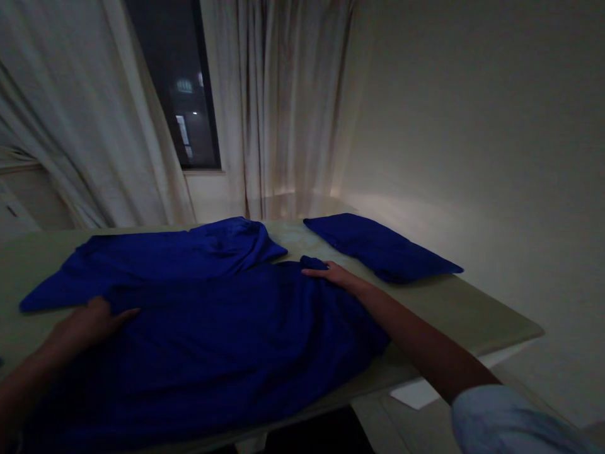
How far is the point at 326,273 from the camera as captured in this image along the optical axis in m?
0.473

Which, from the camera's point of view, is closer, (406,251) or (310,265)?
(310,265)

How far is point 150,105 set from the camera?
3.066 ft

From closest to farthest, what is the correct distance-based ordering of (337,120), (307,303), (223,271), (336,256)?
(307,303), (223,271), (336,256), (337,120)

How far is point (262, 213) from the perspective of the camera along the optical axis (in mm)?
1611

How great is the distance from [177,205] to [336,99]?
1511 mm

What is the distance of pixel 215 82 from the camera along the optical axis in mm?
1034

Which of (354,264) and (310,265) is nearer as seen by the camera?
(310,265)

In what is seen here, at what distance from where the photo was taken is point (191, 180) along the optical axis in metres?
1.438

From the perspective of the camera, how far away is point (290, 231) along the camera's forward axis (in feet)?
2.754

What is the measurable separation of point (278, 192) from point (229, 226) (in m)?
0.998

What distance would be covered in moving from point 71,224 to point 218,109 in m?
1.357

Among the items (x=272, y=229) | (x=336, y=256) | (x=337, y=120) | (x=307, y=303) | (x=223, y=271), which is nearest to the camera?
(x=307, y=303)

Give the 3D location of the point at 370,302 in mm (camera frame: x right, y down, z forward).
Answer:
(135, 199, 408)

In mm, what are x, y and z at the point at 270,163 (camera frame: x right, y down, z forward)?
(-240, -617, 1411)

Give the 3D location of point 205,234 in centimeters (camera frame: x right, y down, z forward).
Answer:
(-35.1, 3.7, 68.8)

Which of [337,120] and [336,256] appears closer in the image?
[336,256]

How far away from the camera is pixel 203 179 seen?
4.714 ft

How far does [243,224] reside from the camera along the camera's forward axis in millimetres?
754

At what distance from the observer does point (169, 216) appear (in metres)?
1.434

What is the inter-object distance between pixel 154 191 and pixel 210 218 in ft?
1.555

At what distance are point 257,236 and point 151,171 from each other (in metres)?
1.092

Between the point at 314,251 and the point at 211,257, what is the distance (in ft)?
1.109
